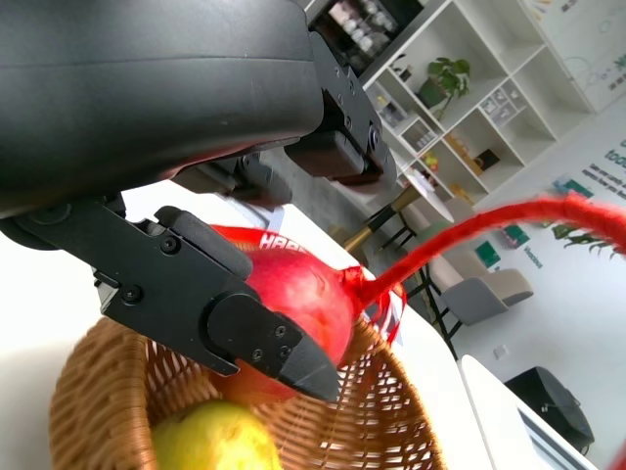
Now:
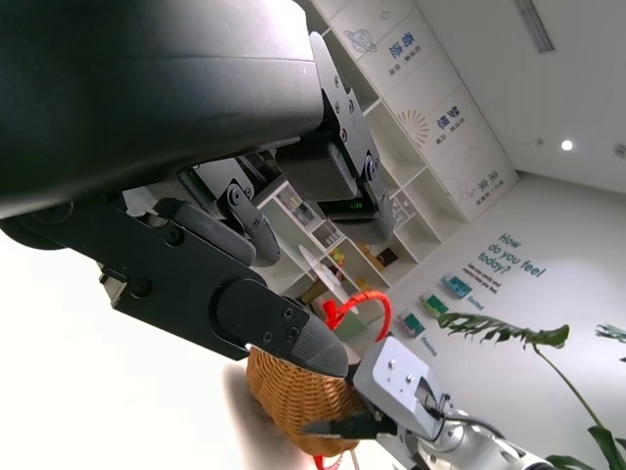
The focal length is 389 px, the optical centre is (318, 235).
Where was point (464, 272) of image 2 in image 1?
[583, 175]
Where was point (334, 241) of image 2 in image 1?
[426, 143]
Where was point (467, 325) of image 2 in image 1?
[591, 236]
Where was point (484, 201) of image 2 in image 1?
[621, 84]
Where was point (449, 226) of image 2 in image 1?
[568, 120]
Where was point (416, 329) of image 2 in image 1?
[518, 239]
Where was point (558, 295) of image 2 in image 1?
out of view
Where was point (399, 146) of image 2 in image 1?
[510, 21]
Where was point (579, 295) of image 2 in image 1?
out of view
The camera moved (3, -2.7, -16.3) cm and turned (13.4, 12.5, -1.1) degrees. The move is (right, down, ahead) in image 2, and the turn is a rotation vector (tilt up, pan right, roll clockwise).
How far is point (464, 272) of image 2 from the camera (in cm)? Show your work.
Same point in image 1: (583, 175)
Lens distortion: small
With the camera's turn undone = (583, 175) rotated by (-13.4, -12.5, 1.1) degrees = (472, 272)
Disparity in x = 472 - 464 = 8 px, too small to triangulate
Depth ≈ 359.9 cm
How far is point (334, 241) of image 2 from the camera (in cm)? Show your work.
Same point in image 1: (426, 143)
Lens distortion: small
With the camera's turn undone = (426, 143) rotated by (-13.4, -12.5, 1.1) degrees = (337, 239)
Disparity in x = 337 - 334 = 3 px, too small to triangulate
Depth ≈ 407.0 cm
